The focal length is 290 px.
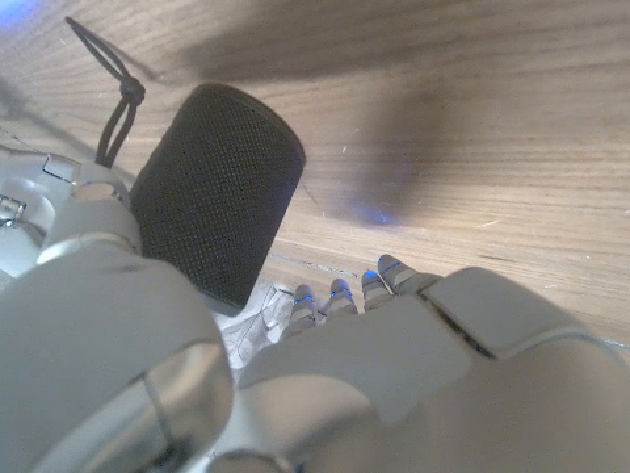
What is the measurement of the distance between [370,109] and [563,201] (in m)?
0.102

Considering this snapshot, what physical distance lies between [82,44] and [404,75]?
194mm

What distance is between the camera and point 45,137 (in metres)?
0.404

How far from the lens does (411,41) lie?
10.3 centimetres

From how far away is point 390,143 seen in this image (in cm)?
15.3

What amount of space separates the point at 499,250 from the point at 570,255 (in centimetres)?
3.8

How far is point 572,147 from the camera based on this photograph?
0.112 meters

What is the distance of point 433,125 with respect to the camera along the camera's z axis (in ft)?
0.429

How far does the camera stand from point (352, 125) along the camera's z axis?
0.498 feet

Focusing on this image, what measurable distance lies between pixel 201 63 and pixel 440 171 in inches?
5.36

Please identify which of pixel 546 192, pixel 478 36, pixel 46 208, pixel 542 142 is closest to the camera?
pixel 478 36

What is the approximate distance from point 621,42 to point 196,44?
0.162 m

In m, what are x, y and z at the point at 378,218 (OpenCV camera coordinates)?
(0.050, -0.013, 0.229)

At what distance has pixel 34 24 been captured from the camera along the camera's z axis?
187 millimetres

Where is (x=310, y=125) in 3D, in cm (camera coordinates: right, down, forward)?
(-0.2, -5.7, 16.5)

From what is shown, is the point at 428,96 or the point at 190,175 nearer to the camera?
the point at 428,96

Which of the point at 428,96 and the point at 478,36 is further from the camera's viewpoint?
the point at 428,96

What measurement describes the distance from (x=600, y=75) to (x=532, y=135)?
0.093 feet

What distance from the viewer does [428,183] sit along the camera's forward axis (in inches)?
6.56

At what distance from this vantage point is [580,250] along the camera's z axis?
0.538ft

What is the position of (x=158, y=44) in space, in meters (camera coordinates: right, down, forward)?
(-0.081, -0.091, 0.158)

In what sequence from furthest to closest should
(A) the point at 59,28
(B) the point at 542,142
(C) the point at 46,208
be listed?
(C) the point at 46,208, (A) the point at 59,28, (B) the point at 542,142

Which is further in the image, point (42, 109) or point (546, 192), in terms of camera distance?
point (42, 109)
